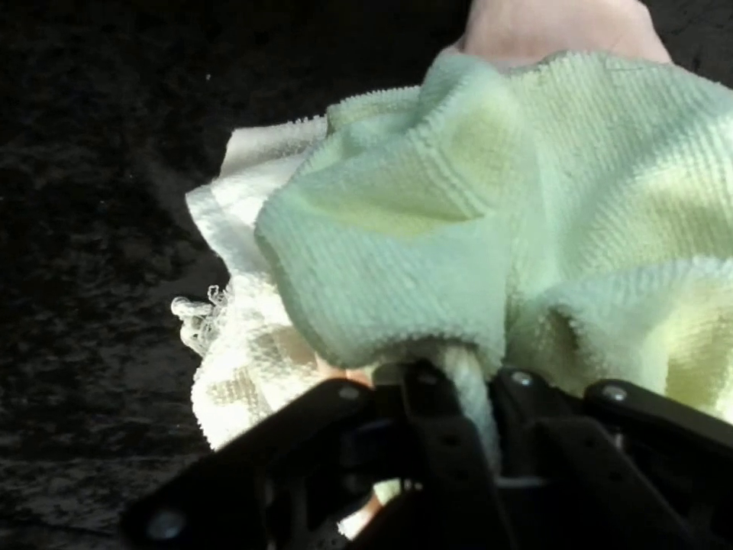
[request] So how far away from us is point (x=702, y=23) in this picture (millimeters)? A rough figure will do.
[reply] Approximately 256 mm
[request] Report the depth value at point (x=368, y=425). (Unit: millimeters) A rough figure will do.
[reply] Approximately 118 mm
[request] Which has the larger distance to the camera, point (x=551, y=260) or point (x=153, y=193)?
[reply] Point (x=153, y=193)
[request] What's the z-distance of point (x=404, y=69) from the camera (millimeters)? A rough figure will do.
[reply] Approximately 258 mm
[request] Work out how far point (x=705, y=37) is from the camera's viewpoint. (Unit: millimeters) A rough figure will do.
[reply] Approximately 260 mm
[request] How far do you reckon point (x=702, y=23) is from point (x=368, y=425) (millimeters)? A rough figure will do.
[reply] Approximately 248 mm
